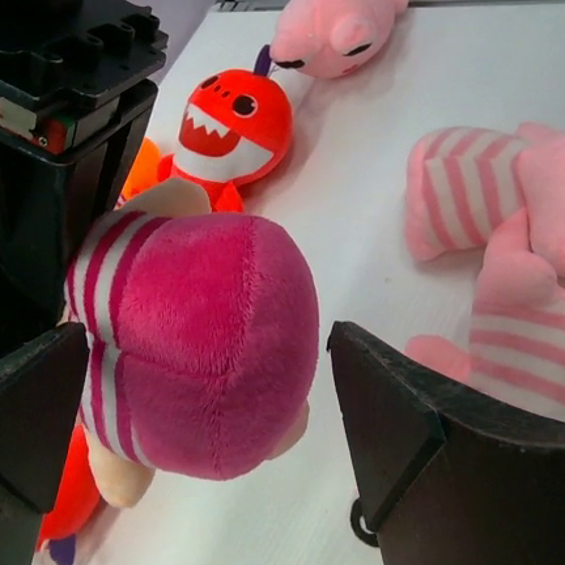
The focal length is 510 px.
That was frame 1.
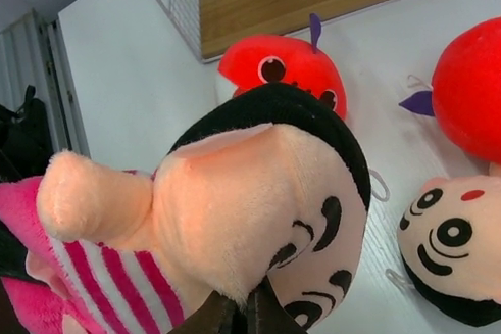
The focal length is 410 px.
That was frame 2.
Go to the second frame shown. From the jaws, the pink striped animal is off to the right as seen in the photo.
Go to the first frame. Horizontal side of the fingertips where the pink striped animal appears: right
